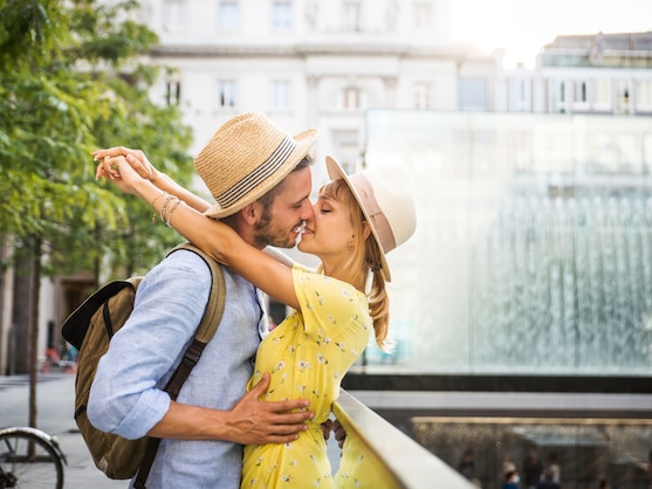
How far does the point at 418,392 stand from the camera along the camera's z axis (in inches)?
683

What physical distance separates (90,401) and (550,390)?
16.7 m

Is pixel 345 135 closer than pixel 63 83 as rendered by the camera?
No

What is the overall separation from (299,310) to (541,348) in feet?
64.5

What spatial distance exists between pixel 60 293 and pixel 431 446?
89.3 ft

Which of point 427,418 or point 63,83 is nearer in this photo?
point 63,83

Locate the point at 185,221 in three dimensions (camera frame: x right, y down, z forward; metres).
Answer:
(-0.39, -0.06, 2.52)

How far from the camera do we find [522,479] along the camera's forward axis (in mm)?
17898

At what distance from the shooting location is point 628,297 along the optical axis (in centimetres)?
2162

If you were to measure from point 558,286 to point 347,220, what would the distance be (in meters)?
19.5

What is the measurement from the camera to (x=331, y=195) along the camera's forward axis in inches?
114

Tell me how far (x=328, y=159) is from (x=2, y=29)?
16.1ft

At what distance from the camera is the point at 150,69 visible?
750 inches

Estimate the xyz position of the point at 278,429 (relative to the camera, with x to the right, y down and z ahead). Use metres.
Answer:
(-0.13, 0.48, 2.37)

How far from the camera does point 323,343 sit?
249 cm

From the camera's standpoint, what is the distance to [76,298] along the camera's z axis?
144ft

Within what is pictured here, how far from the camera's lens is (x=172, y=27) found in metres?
41.4

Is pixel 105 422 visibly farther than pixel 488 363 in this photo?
No

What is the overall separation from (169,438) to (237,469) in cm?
25

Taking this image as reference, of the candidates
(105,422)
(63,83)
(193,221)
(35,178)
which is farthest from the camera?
(63,83)

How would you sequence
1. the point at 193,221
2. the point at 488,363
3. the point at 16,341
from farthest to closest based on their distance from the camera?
the point at 16,341, the point at 488,363, the point at 193,221

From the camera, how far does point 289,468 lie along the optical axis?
94.0 inches

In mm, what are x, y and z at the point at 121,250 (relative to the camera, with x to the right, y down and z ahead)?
(-3691, 116, 16383)
